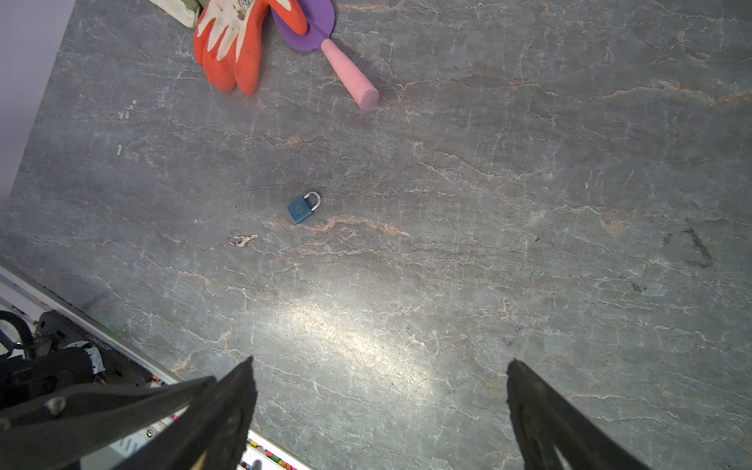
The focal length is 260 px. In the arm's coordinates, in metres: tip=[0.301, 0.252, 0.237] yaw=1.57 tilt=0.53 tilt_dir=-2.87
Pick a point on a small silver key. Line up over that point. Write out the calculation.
Small silver key: at (239, 240)
Spot straight below the gripper: (406, 279)
Error right in the picture ~ -0.222 m
Error up in the picture ~ 0.044 m
Picture right, in the arm's axes = (cos(yaw), sin(yaw)) = (cos(1.57), sin(1.57)) = (0.001, 1.000)
Picture up, in the arm's axes = (-sin(yaw), cos(yaw)) = (-1.000, 0.001)
Move = error right * picture right + error up * picture up = -0.222 * (0.001, 1.000) + 0.044 * (-1.000, 0.001) = (-0.044, -0.222) m
New position = tip + move = (0.301, 0.252) + (-0.044, -0.222) = (0.257, 0.030) m
Distance to move = sqrt((-0.044)**2 + (-0.222)**2) = 0.226 m
Already lined up (within 0.02 m)? 0.226 >= 0.02, so no
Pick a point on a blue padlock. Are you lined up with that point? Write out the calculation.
Blue padlock: at (299, 209)
Spot straight below the gripper: (406, 279)
Error right in the picture ~ -0.132 m
Error up in the picture ~ 0.080 m
Picture right, in the arm's axes = (cos(yaw), sin(yaw)) = (cos(1.57), sin(1.57)) = (0.001, 1.000)
Picture up, in the arm's axes = (-sin(yaw), cos(yaw)) = (-1.000, 0.001)
Move = error right * picture right + error up * picture up = -0.132 * (0.001, 1.000) + 0.080 * (-1.000, 0.001) = (-0.080, -0.132) m
New position = tip + move = (0.301, 0.252) + (-0.080, -0.132) = (0.221, 0.120) m
Distance to move = sqrt((-0.080)**2 + (-0.132)**2) = 0.154 m
Lined up (within 0.02 m)? 0.154 >= 0.02, so no
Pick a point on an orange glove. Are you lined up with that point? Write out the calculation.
Orange glove: at (228, 30)
Spot straight below the gripper: (406, 279)
Error right in the picture ~ -0.219 m
Error up in the picture ~ 0.291 m
Picture right, in the arm's axes = (cos(yaw), sin(yaw)) = (cos(1.57), sin(1.57)) = (0.001, 1.000)
Picture up, in the arm's axes = (-sin(yaw), cos(yaw)) = (-1.000, 0.001)
Move = error right * picture right + error up * picture up = -0.219 * (0.001, 1.000) + 0.291 * (-1.000, 0.001) = (-0.291, -0.219) m
New position = tip + move = (0.301, 0.252) + (-0.291, -0.219) = (0.010, 0.033) m
Distance to move = sqrt((-0.291)**2 + (-0.219)**2) = 0.364 m
Lined up (within 0.02 m)? 0.364 >= 0.02, so no
